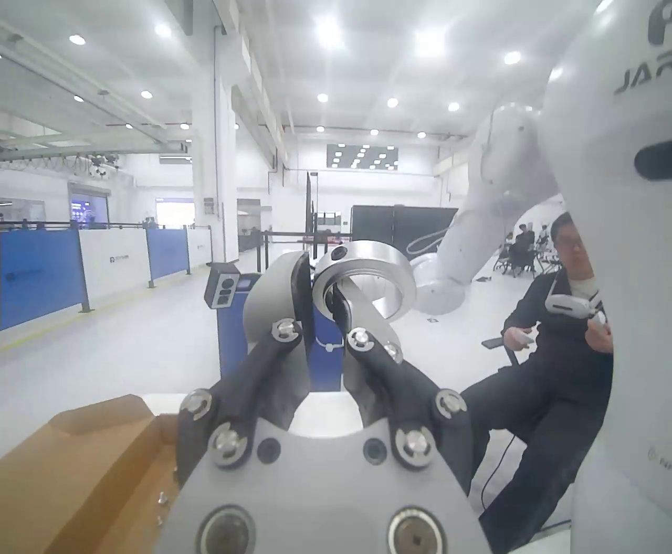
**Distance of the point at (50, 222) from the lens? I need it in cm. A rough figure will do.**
281 cm

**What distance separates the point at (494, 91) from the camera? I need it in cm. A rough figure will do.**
571 cm

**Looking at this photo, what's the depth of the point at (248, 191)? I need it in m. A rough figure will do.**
6.95 m

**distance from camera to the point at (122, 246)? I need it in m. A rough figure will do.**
3.73 m

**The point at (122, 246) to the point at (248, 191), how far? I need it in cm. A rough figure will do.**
387 cm

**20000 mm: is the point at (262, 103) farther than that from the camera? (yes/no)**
no

